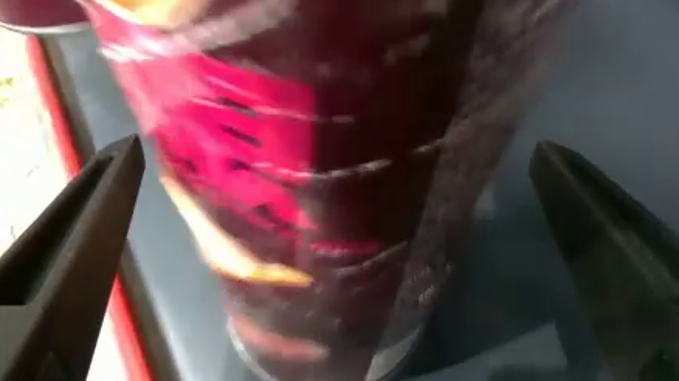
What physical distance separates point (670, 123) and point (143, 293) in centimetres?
23.7

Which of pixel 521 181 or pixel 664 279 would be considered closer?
pixel 664 279

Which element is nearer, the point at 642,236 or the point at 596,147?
the point at 642,236

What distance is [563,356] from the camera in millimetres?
177

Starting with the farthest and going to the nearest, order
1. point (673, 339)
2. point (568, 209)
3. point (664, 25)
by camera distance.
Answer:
point (664, 25) → point (568, 209) → point (673, 339)

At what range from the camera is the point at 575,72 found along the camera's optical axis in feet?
0.823

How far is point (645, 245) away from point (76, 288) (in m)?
0.098

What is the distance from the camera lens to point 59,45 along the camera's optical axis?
249 millimetres

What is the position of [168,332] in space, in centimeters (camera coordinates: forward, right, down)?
(17.6, -6.1, 5.0)

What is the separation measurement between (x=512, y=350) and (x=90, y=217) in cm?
14.5

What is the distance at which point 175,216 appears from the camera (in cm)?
20.2

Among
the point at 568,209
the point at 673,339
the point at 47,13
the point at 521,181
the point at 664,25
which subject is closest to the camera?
the point at 673,339

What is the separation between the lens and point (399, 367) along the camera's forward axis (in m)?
0.162

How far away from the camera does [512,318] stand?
0.604 ft

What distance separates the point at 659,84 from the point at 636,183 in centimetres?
6.4

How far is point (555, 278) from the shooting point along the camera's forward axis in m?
0.193

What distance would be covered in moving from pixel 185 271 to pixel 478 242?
112mm

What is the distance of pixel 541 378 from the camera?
17.3 cm

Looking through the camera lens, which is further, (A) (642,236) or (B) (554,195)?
(B) (554,195)

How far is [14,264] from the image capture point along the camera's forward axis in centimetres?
7.9

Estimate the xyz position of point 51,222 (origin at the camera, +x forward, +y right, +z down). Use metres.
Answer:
(0.088, -0.052, 0.006)

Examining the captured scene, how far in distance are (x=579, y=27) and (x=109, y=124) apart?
0.241m

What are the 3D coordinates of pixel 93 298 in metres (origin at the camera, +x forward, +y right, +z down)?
(0.091, -0.046, 0.020)
